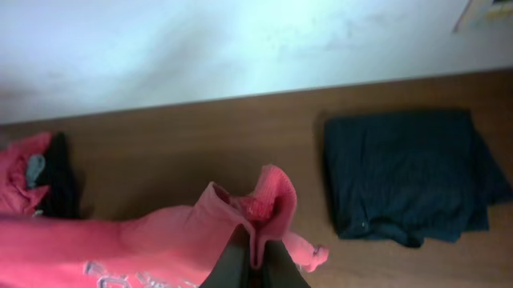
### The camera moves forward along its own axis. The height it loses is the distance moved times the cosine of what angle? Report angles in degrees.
About 28 degrees

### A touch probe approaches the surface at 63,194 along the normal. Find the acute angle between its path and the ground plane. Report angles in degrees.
About 68 degrees

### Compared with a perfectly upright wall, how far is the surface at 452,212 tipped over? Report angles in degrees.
About 79 degrees

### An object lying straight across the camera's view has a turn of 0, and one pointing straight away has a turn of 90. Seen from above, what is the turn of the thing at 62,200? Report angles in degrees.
About 67 degrees

